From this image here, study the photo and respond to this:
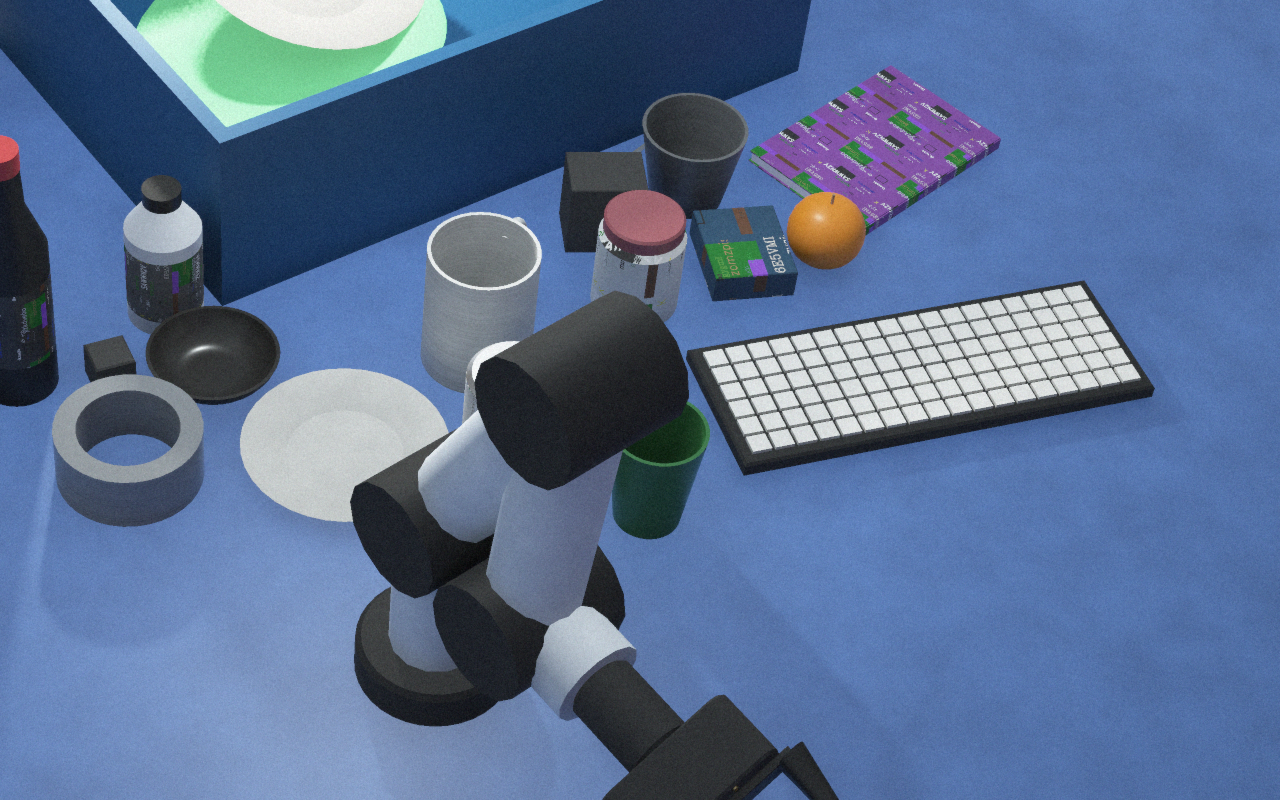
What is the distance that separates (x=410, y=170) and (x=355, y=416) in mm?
230

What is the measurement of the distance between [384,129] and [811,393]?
397 mm

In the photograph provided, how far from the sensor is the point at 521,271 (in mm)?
2019

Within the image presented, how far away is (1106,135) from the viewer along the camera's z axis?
2.325 metres

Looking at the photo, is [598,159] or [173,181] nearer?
[173,181]

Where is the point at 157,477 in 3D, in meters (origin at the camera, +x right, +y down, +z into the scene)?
(-0.348, 0.056, 1.860)

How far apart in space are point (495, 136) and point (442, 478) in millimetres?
574

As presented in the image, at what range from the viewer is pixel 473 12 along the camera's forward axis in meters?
2.348

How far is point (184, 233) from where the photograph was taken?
1.967 metres

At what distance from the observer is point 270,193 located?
2.006 m

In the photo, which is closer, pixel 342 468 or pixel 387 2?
pixel 342 468

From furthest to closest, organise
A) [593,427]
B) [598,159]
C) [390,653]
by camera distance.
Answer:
1. [598,159]
2. [390,653]
3. [593,427]

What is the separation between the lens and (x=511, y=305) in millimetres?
1958

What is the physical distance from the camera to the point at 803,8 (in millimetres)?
2287

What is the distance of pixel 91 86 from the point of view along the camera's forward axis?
2.105m

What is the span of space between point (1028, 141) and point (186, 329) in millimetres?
781

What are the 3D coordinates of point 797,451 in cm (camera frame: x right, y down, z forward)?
(12.2, 4.0, 199.2)
